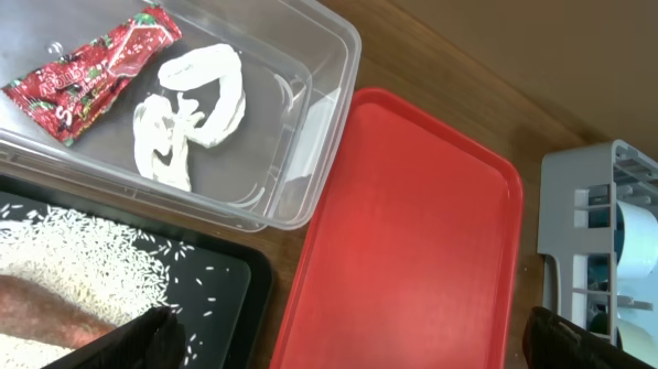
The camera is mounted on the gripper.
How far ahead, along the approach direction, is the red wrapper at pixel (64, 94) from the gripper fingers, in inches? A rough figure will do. 8
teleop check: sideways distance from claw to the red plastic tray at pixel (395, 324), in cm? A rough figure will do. 5 right
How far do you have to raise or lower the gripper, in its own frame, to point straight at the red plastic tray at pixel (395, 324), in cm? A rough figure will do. 23 down
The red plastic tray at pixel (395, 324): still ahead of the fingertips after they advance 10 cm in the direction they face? Yes
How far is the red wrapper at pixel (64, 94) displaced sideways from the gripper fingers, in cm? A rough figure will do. 22 left
